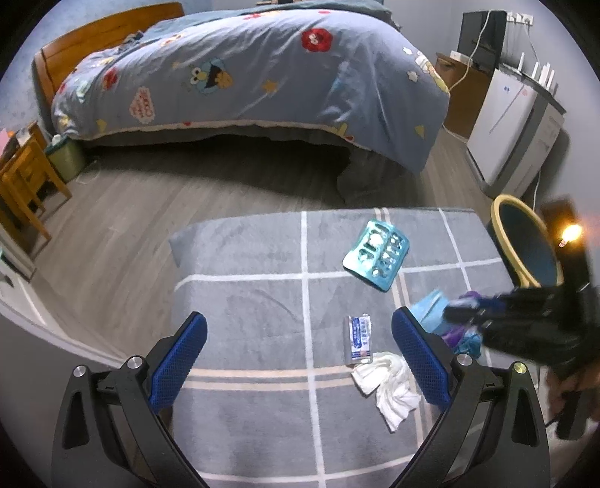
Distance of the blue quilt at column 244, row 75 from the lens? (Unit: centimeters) I'd estimate 47.8 cm.
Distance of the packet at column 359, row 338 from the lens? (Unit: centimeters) I'd estimate 23.2 cm.
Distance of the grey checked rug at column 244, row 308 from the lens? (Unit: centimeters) I'd estimate 25.7 cm.
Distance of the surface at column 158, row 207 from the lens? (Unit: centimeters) I'd estimate 65.6 cm.
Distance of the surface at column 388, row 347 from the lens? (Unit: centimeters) I'd estimate 23.4 cm.
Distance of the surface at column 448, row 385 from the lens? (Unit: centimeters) I'd estimate 5.7 cm.
